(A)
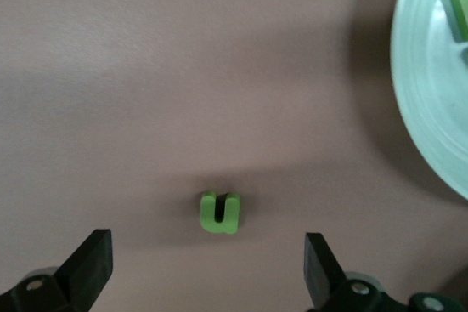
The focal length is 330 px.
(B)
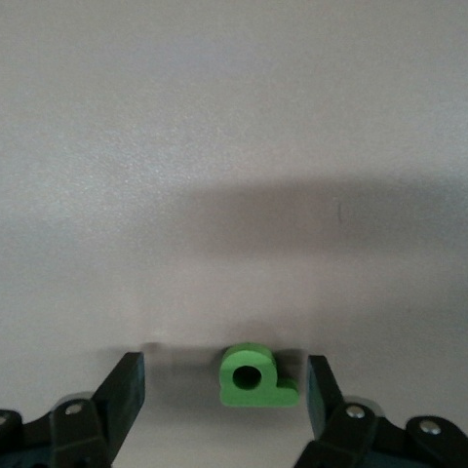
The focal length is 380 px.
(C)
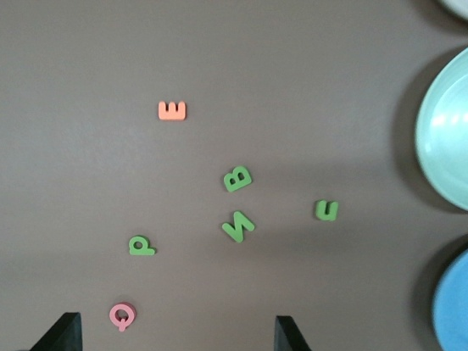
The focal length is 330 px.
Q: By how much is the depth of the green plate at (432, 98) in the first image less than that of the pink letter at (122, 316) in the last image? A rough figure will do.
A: 262 millimetres
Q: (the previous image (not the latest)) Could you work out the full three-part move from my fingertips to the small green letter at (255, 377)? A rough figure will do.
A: Right: 13 millimetres, up: 4 millimetres, back: 4 millimetres
